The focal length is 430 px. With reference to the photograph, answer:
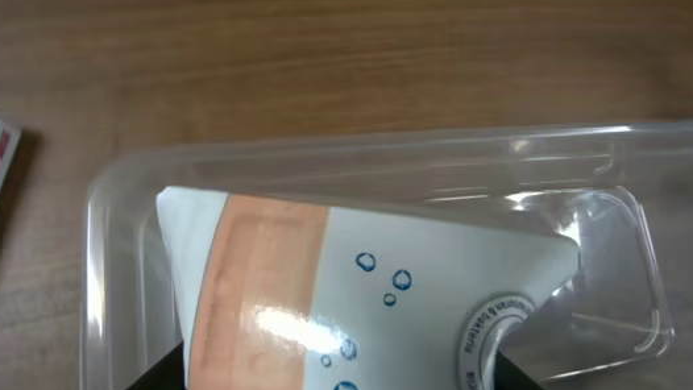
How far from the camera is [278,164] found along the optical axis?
24.5 centimetres

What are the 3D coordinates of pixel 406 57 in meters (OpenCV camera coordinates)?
(0.039, -0.090, 0.280)

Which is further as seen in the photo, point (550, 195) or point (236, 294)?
point (550, 195)

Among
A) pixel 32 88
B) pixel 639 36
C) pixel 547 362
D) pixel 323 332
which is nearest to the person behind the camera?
pixel 323 332

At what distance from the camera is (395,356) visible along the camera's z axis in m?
0.065

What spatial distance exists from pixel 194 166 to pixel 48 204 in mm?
74

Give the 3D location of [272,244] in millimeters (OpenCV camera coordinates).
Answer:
(-13, 8, 72)

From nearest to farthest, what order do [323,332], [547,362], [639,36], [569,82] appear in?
[323,332] → [547,362] → [569,82] → [639,36]

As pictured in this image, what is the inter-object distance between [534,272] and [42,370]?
0.744 feet

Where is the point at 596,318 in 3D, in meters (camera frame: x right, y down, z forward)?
(0.155, 0.077, 0.266)

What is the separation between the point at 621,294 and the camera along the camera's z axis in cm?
27.4

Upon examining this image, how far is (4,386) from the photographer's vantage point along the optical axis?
19.4 centimetres

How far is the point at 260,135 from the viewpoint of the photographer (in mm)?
247

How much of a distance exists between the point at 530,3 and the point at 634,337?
23.9cm

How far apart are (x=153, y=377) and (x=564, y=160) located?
0.288 meters

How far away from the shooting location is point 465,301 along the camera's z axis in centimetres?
6.9

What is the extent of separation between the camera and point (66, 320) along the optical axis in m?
0.205

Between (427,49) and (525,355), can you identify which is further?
(427,49)

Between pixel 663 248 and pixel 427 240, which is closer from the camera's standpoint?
pixel 427 240

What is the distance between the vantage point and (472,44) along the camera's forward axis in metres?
0.293

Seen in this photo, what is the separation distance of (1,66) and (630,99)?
0.403 m

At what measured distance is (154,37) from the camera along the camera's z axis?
247 mm

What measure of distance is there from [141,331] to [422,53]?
0.766 feet
